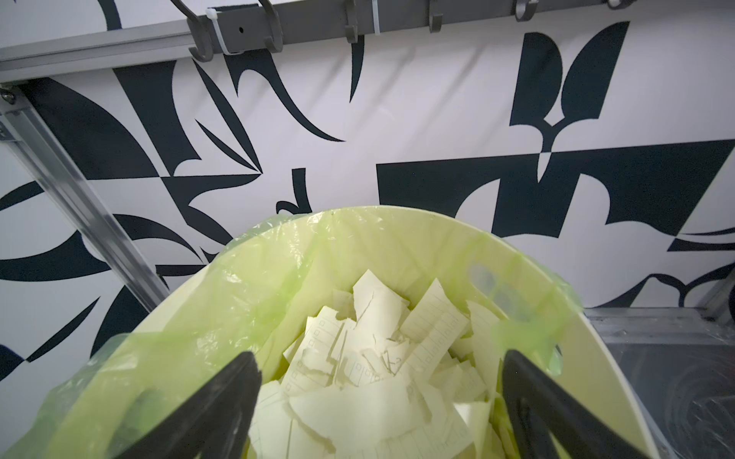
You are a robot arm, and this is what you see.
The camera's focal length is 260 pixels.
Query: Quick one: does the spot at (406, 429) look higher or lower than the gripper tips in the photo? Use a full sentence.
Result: The spot at (406, 429) is lower in the photo.
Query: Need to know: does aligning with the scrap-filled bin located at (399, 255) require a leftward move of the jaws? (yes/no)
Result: no
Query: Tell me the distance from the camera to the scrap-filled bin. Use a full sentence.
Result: The scrap-filled bin lies at roughly 26 centimetres from the camera.
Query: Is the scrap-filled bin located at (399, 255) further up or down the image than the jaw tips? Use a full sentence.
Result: The scrap-filled bin located at (399, 255) is further up in the image.
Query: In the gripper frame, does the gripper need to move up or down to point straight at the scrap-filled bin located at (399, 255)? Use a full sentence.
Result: In gripper coordinates, the vertical direction toward the scrap-filled bin located at (399, 255) is down.
